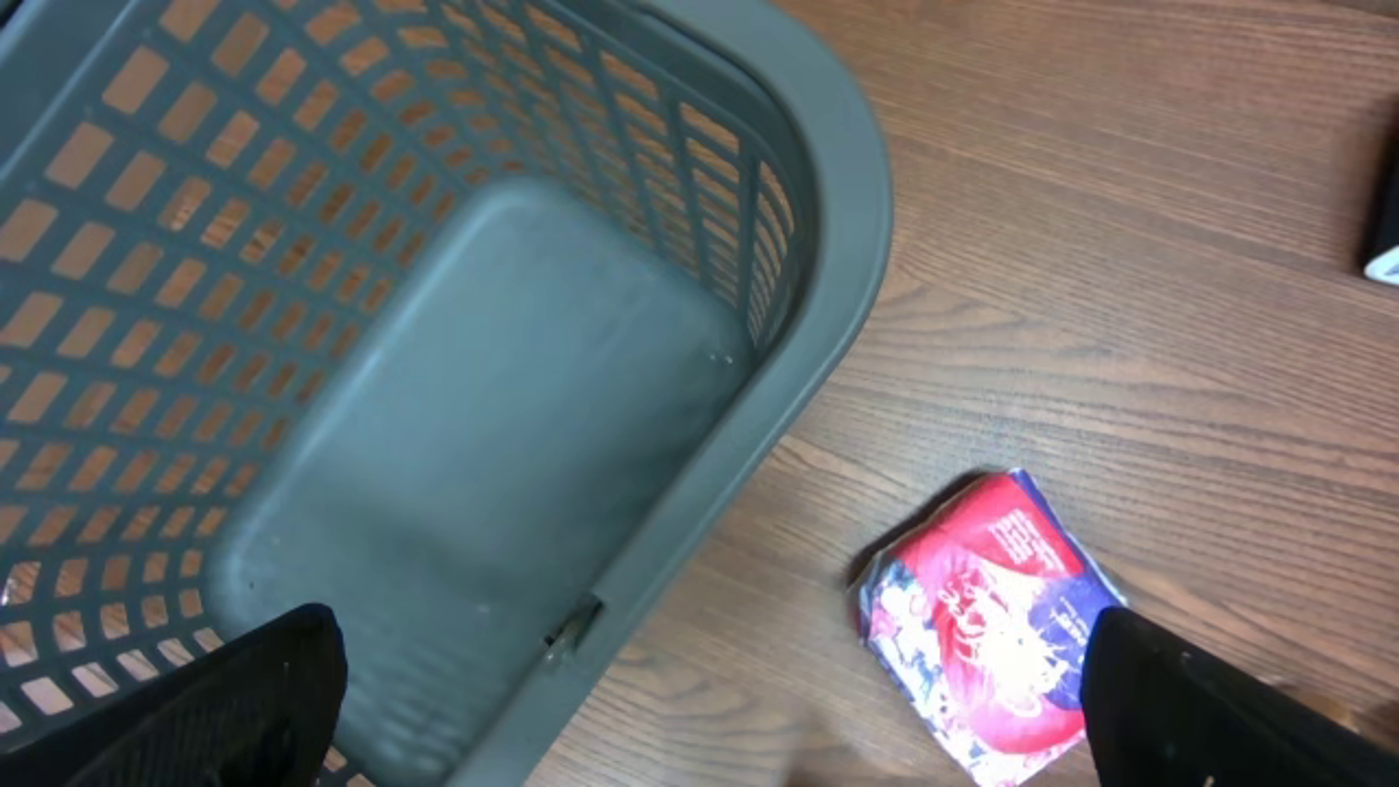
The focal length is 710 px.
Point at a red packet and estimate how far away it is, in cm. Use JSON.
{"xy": [984, 593], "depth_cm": 37.4}
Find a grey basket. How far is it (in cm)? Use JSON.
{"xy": [385, 401], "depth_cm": 47.1}
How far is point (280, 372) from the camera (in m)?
0.428
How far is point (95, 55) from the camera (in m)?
0.260
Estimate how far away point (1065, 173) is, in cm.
45.4
